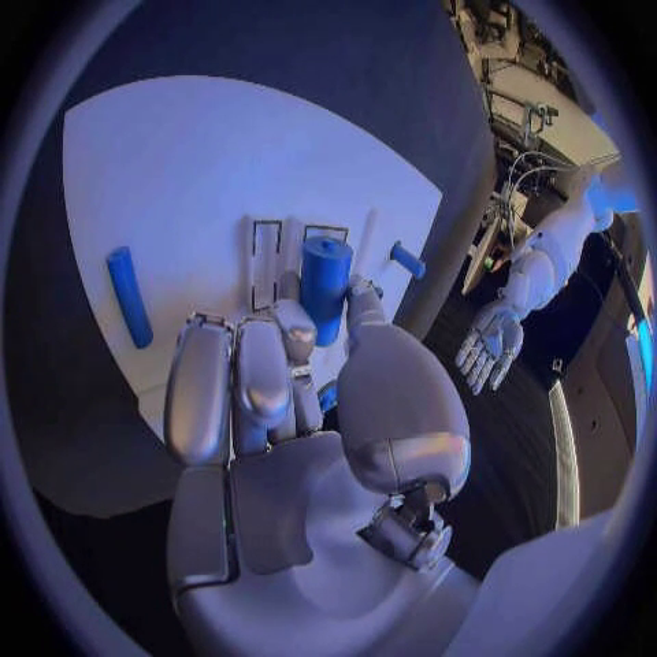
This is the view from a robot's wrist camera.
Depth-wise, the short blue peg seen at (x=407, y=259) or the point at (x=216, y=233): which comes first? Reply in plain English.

The point at (x=216, y=233) is the nearer one.

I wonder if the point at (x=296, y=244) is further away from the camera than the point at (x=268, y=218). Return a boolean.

True

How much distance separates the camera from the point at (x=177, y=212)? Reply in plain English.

Depth: 6.9 centimeters.

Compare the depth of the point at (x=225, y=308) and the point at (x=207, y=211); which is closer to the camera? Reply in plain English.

The point at (x=207, y=211), it seems.

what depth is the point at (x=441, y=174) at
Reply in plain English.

That's 17.4 centimeters.

